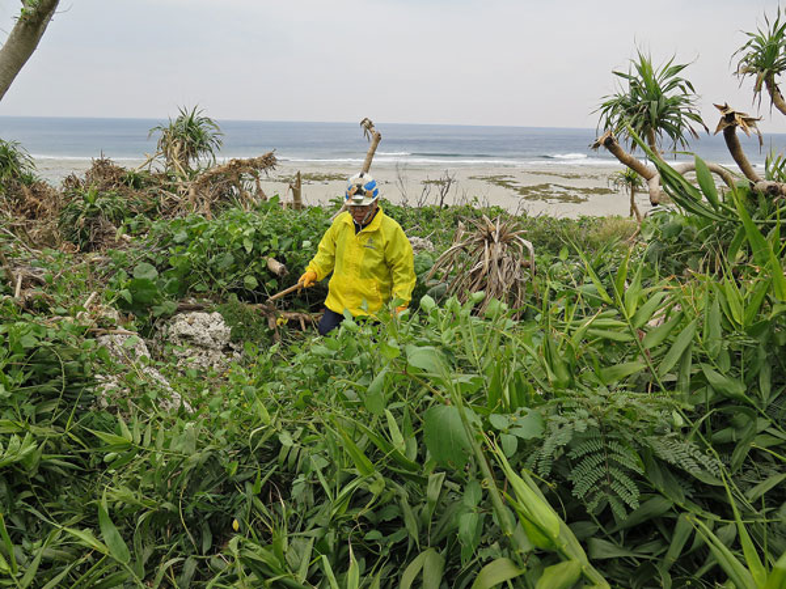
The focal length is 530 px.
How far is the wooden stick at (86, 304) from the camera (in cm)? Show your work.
Edges: (96, 291), (78, 319)
Real size ~ 22.7 cm
Size in the image = sqrt((96 - 78)**2 + (319 - 291)**2) = 33 px
Distance = focal length * real size / size in the image = 530 * 22.7 / 33 = 364.6 cm
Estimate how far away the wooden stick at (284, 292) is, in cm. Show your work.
Edges: (268, 301), (301, 284)
Real size ~ 34.2 cm
Size in the image = sqrt((301 - 268)**2 + (301 - 284)**2) = 37 px
Distance = focal length * real size / size in the image = 530 * 34.2 / 37 = 489.9 cm
